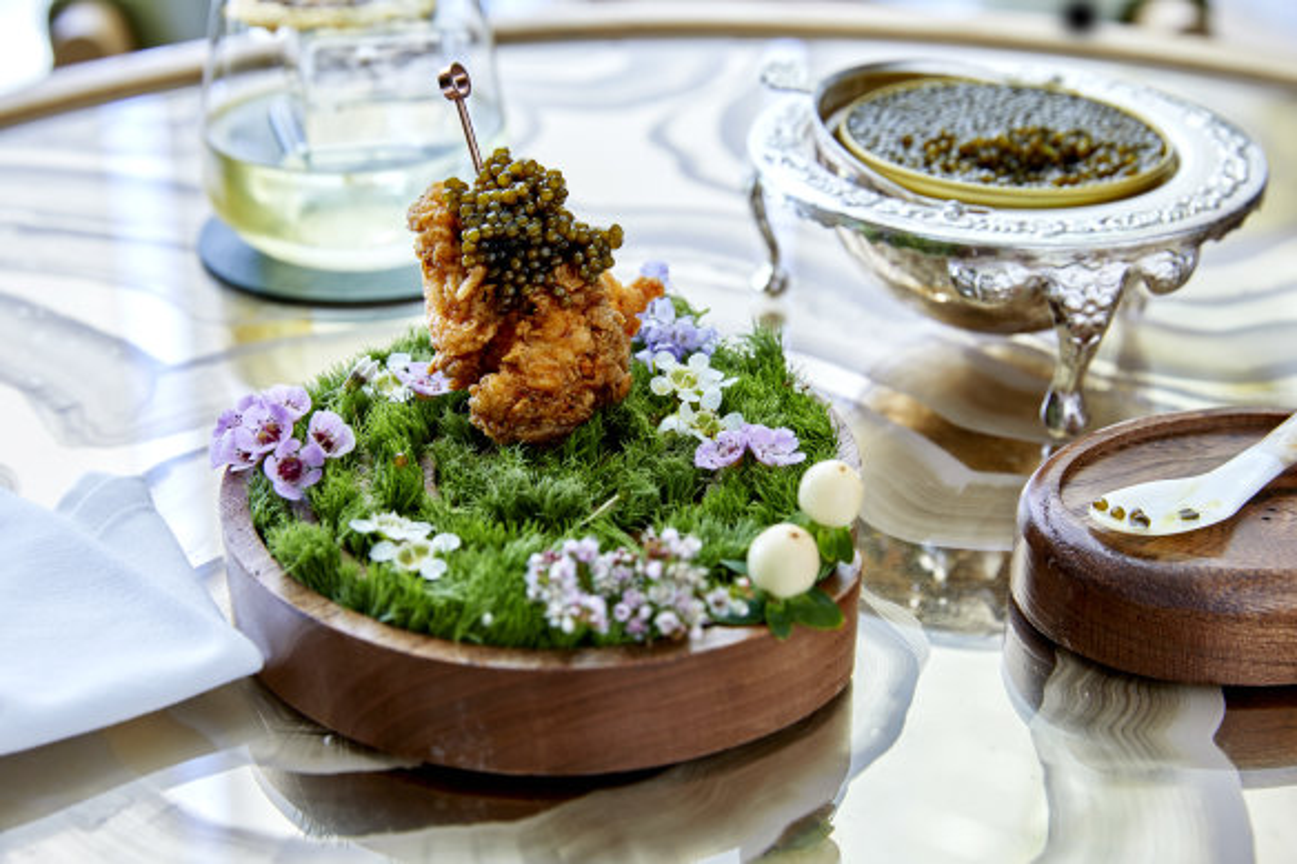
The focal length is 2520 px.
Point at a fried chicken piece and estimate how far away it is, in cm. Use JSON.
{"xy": [527, 338], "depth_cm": 69.5}
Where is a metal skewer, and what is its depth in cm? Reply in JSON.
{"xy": [458, 96], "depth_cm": 70.4}
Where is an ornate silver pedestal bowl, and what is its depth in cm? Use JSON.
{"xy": [1007, 240], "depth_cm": 76.6}
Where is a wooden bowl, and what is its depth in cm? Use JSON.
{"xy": [523, 682], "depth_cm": 61.3}
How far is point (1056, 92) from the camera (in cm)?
89.6
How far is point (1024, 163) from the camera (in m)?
0.834
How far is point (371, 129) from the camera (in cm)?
89.8
